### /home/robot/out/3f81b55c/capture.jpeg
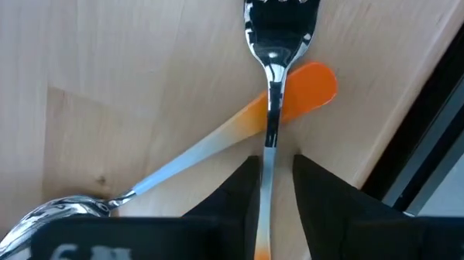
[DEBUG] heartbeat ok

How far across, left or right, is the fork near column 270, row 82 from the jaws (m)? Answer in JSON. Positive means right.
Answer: {"right_m": -0.002}
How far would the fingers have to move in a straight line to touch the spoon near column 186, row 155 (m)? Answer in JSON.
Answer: {"result_m": 0.040}
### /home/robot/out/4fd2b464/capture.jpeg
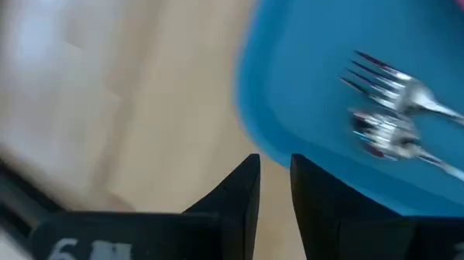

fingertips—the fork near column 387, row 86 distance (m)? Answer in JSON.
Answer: {"result_m": 0.132}
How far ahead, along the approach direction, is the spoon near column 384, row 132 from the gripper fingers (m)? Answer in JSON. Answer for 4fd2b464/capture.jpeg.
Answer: {"result_m": 0.082}
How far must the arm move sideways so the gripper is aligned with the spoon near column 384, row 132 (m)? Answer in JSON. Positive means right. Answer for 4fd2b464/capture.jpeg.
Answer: {"right_m": 0.093}
